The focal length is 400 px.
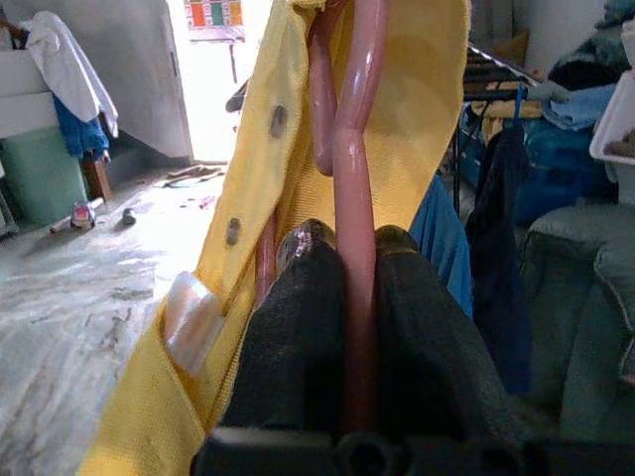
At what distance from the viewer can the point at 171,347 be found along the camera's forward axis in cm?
12.5

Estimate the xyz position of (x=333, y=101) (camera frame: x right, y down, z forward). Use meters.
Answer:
(0.004, -0.033, 0.103)

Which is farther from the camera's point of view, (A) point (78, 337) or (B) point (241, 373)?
(A) point (78, 337)

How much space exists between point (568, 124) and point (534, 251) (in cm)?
32.3

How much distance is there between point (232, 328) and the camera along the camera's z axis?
0.412 ft

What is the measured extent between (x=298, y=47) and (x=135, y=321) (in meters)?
1.53

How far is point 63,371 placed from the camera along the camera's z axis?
4.058ft

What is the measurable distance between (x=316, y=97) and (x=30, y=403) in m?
1.41

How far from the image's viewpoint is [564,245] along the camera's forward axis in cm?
82.6

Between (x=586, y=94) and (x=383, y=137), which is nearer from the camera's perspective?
(x=383, y=137)

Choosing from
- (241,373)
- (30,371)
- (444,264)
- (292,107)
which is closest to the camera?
(241,373)

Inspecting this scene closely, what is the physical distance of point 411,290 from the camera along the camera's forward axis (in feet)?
0.22

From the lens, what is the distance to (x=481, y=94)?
638 millimetres

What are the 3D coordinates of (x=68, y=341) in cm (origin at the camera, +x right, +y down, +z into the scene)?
(-85.2, 37.4, 136.5)

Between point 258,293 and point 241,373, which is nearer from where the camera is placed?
point 241,373

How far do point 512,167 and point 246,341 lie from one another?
2.180 ft

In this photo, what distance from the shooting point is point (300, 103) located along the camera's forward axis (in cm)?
11.2

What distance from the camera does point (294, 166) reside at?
0.12 m

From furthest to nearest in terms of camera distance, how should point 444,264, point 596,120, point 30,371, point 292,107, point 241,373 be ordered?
point 30,371 > point 596,120 > point 444,264 > point 292,107 > point 241,373

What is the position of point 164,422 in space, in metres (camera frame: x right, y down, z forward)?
(-0.046, 0.057, 0.120)

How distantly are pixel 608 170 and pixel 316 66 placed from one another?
3.483ft

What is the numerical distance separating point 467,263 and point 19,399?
1.28 m

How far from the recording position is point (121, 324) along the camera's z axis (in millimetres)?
1436
